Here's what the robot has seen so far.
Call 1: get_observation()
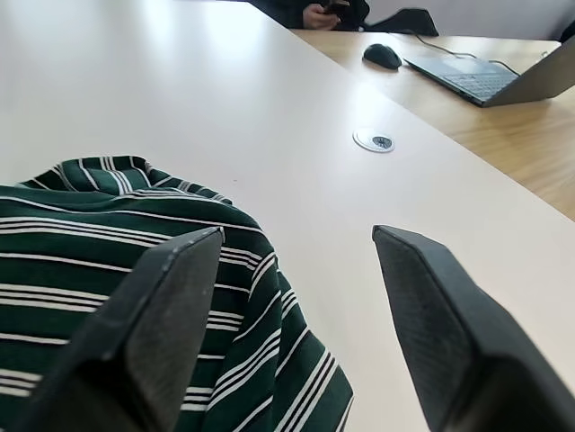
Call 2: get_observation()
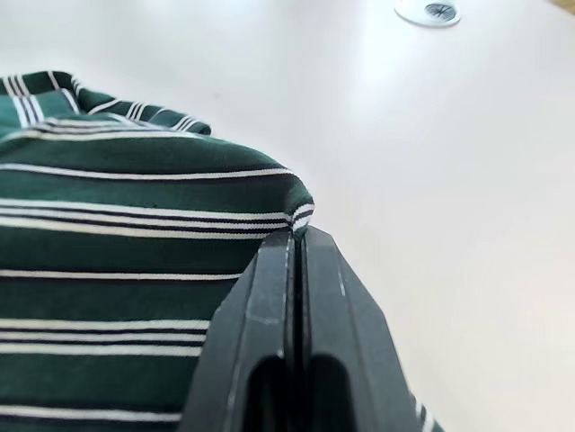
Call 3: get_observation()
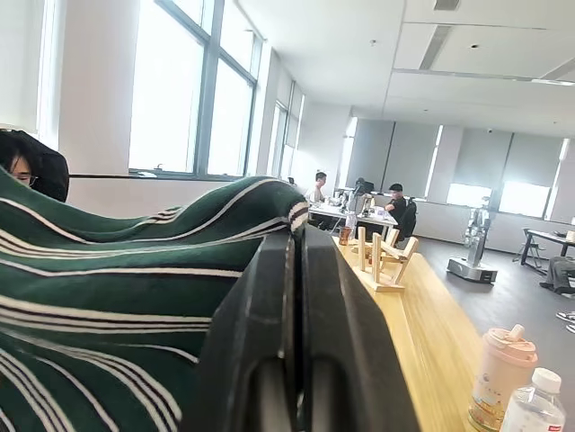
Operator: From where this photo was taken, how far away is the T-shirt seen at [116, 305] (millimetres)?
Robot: 106 millimeters
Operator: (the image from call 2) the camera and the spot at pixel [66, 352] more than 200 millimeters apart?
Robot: no
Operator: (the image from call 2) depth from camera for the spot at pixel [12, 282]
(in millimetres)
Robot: 86 millimeters
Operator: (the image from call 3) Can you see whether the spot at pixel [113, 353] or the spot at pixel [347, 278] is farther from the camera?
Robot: the spot at pixel [113, 353]
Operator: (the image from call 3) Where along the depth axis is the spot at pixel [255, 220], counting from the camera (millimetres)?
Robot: 108 millimeters
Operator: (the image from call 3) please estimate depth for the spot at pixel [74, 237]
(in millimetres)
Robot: 144 millimeters
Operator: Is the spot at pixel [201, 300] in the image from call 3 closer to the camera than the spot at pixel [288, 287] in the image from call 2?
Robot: no
